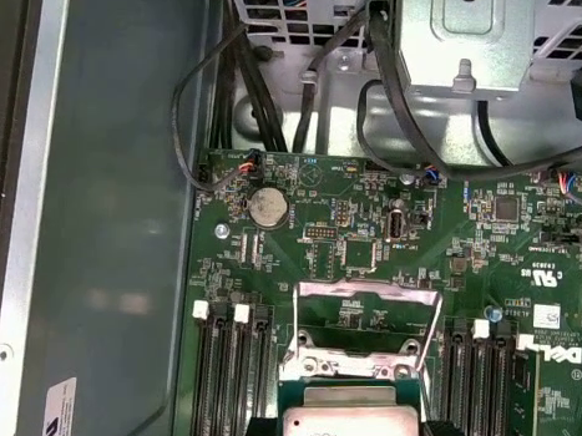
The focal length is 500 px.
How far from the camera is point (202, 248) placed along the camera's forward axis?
0.26 metres

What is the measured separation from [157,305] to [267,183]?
0.272 feet

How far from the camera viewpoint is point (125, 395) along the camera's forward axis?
0.647 ft

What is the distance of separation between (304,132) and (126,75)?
118 millimetres

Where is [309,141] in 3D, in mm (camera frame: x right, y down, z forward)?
(11, -43, 279)

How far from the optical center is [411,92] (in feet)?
0.61

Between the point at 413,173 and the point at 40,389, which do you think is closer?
the point at 40,389

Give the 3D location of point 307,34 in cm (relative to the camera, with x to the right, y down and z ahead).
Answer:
(0.9, -9.7, 26.2)

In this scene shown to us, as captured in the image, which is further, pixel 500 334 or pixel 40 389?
pixel 500 334

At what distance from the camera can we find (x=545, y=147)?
26.5 centimetres

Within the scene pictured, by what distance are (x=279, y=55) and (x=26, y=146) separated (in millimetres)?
194

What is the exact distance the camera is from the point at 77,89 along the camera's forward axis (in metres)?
0.15

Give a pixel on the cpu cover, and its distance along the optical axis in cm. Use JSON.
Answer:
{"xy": [369, 288], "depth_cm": 19.9}

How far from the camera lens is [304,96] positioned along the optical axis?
0.921 ft

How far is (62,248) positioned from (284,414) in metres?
0.08

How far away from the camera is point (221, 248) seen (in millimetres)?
260

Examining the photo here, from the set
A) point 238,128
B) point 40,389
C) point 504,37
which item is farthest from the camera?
point 238,128

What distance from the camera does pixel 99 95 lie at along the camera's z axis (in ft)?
0.53
